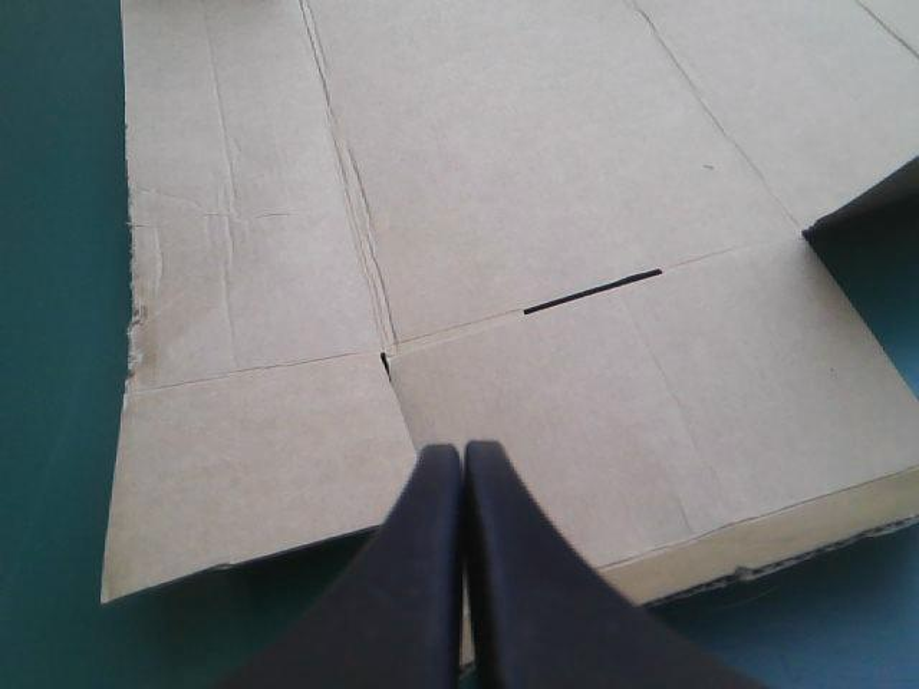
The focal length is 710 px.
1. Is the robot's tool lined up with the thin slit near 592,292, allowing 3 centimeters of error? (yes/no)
No
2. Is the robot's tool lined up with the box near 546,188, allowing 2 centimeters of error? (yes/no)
No
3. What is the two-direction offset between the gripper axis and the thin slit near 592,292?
You'd move 5.8 centimeters right and 2.7 centimeters down.
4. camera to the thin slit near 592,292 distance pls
Its depth is about 29.7 centimeters.
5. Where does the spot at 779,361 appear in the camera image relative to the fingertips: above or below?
The spot at 779,361 appears above the fingertips in the camera image.
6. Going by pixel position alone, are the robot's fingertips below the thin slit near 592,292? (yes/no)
Yes.
